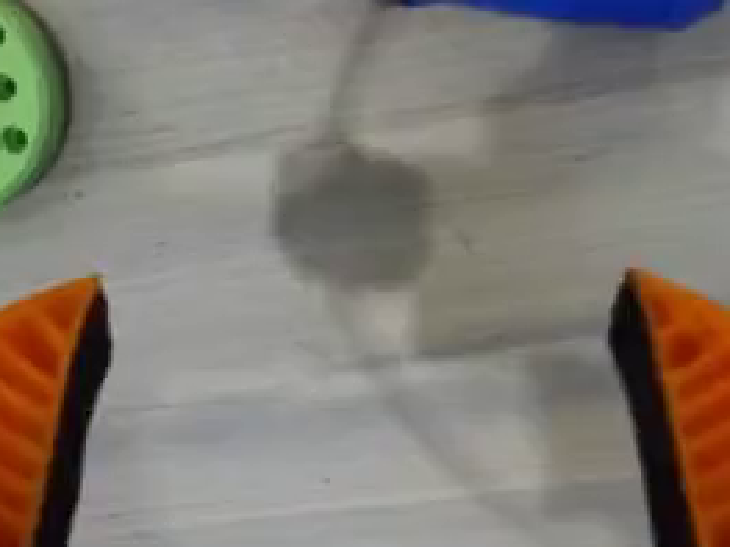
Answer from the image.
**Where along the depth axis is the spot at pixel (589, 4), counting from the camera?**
321 mm

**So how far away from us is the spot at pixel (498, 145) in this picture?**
371 mm

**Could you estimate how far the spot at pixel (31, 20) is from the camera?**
367 mm

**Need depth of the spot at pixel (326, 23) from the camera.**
367 mm

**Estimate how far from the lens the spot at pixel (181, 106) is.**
378 mm

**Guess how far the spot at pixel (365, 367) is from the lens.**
393 mm

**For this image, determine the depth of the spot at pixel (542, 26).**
361 mm

